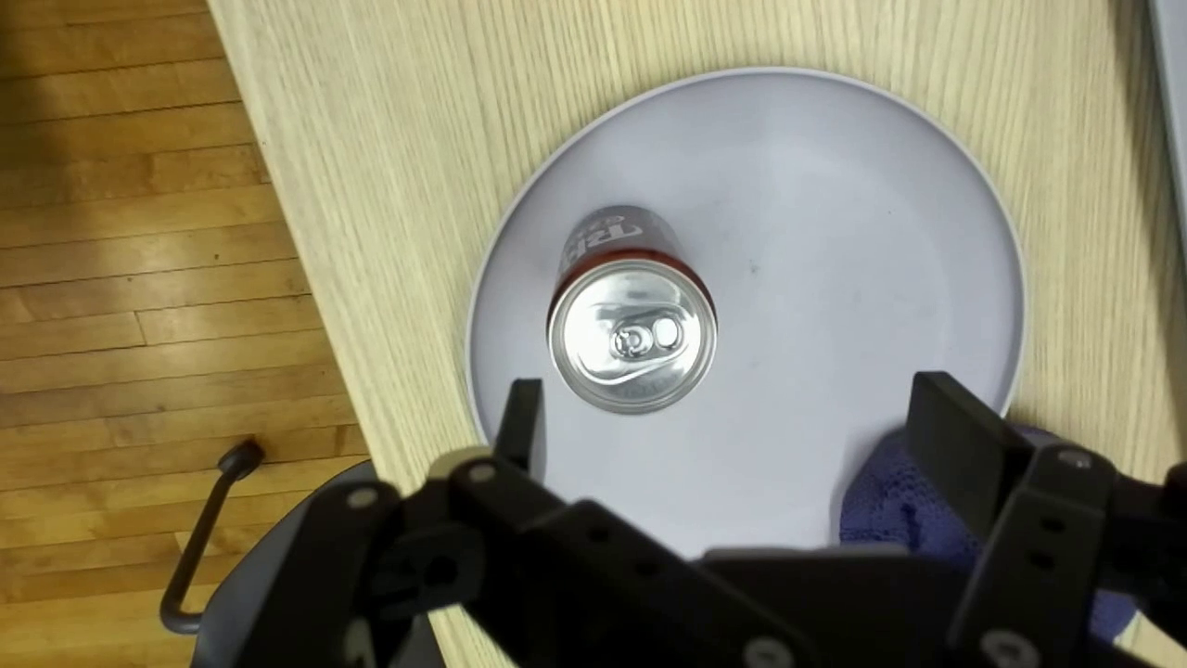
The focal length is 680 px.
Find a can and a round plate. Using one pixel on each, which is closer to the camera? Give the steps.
Can: pixel (632, 314), depth: about 21.7 cm
Round plate: pixel (822, 196), depth: about 30.9 cm
Compare the depths: 21.7 < 30.9
Closer: can
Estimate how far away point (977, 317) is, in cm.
32.6
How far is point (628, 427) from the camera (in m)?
0.346
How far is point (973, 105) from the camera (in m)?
0.300
